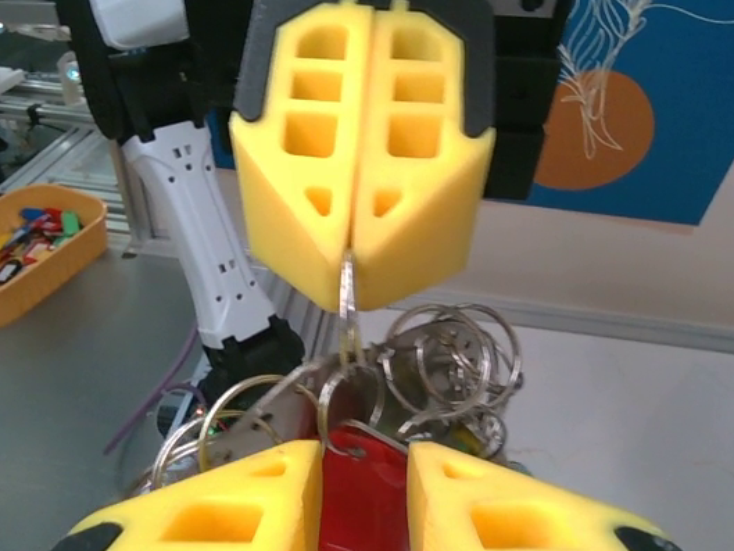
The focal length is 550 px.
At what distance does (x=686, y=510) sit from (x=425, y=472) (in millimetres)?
614

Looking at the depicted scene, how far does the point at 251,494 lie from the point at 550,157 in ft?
2.284

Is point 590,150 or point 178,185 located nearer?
point 178,185

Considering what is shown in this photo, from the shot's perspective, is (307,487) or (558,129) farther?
(558,129)

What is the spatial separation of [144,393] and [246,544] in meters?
0.609

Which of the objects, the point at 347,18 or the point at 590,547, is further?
the point at 347,18

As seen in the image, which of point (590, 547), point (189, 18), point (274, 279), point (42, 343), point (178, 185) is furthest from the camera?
point (274, 279)

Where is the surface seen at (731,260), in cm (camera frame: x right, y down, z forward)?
(51.5, -2.2, 77.2)

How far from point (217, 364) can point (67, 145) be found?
777 mm

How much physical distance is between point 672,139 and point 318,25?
2.244 ft

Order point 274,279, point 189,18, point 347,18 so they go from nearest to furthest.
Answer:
point 347,18 → point 189,18 → point 274,279

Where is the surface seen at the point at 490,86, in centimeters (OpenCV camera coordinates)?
(2.4, -3.6, 10.5)

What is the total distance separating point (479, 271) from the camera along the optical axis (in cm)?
82.7

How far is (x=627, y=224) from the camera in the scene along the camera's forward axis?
0.750 metres

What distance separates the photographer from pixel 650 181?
2.315 feet

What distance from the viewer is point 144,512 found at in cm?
6.7

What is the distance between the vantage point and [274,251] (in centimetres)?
10.8

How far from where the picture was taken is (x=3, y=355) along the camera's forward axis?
2.085 feet

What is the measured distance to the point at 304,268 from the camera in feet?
0.325

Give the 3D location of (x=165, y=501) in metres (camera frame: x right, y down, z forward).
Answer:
(-0.026, 0.029, 0.070)

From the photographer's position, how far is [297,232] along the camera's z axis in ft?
0.311

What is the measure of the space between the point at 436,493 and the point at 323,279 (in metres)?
0.039

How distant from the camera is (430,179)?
0.096 m
